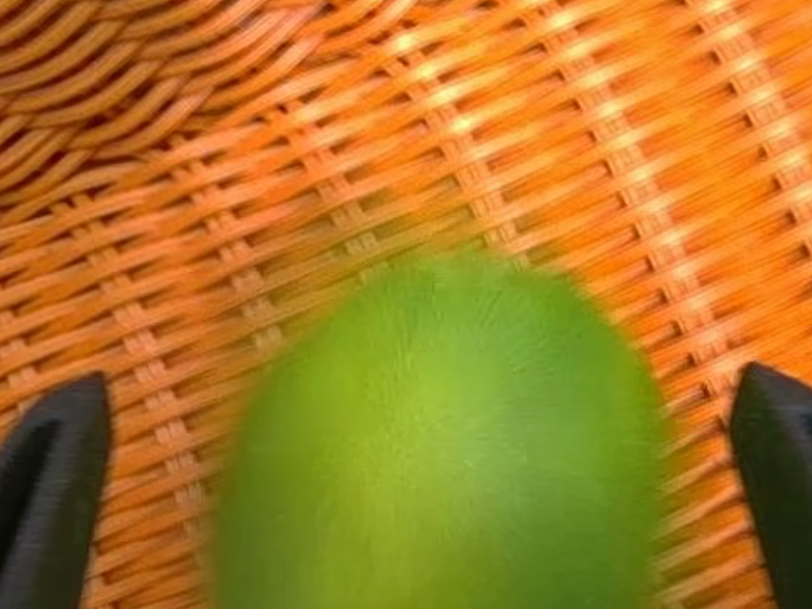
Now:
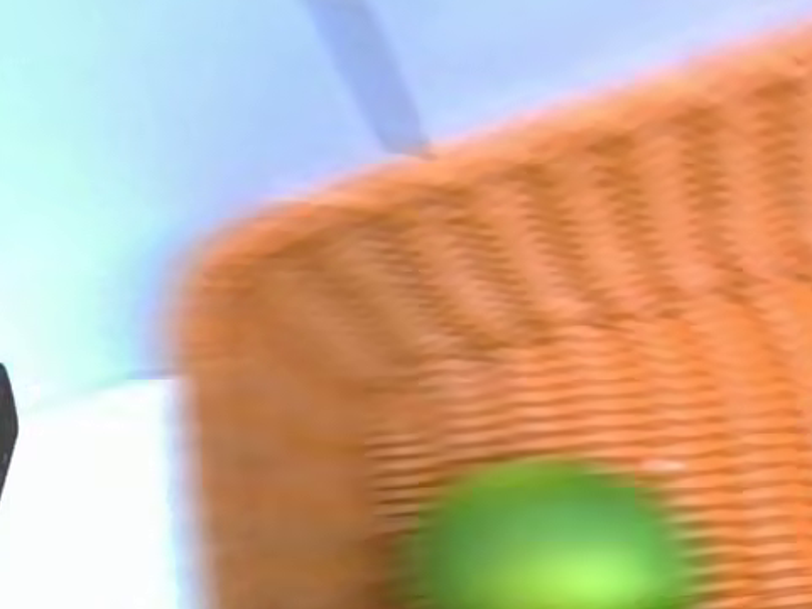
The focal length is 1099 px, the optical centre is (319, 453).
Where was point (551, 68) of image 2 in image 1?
out of view
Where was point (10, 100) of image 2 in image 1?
out of view
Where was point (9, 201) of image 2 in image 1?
out of view
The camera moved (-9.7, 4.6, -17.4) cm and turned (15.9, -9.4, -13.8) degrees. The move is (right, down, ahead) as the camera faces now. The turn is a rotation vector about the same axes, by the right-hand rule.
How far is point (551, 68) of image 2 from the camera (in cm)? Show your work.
In image 1: out of view, so can't triangulate
Depth ≈ 32.0 cm
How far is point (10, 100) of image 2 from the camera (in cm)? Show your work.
In image 1: out of view, so can't triangulate
Depth ≈ 29.1 cm
